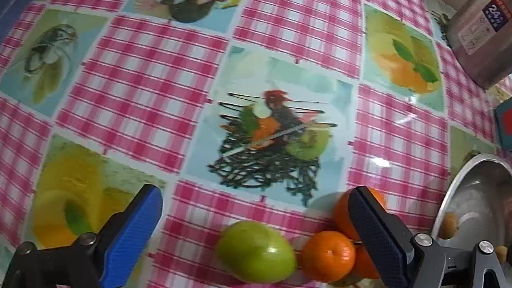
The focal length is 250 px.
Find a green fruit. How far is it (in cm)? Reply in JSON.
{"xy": [310, 144], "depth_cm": 19.1}
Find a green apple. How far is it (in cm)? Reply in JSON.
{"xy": [253, 251], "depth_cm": 12.8}
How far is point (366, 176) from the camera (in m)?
0.187
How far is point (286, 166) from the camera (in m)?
0.183
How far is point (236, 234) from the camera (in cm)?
13.4
